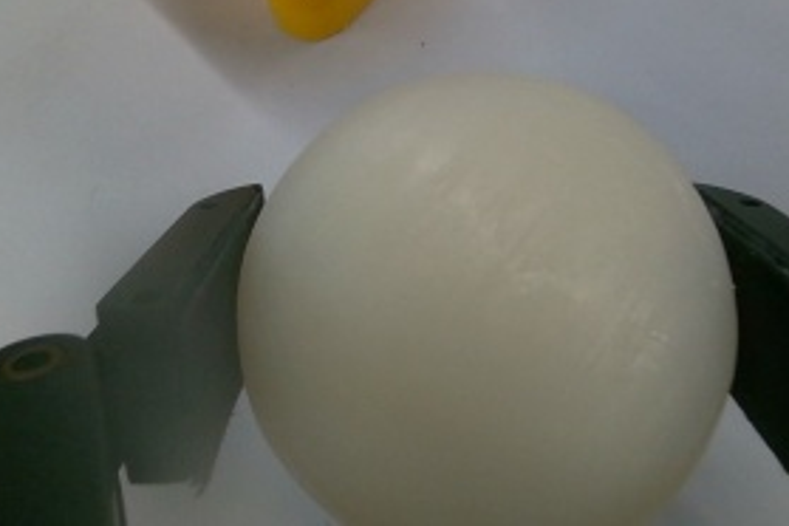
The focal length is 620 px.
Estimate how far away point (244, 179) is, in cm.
17.2
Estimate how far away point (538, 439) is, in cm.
6.4
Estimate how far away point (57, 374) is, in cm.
6.0
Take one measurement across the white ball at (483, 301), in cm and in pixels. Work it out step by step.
True span ~ 6.1 cm
Opposite edges: (241, 301), (731, 301)
Span in pixels = 731 - 241 = 490 px
